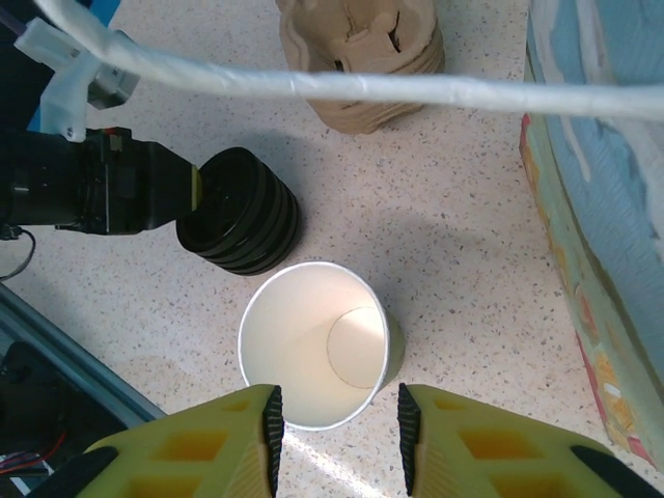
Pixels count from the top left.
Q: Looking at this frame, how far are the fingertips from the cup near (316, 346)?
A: 22.1 cm.
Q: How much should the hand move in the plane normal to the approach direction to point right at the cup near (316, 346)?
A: 1.5 cm left / 12.9 cm down.
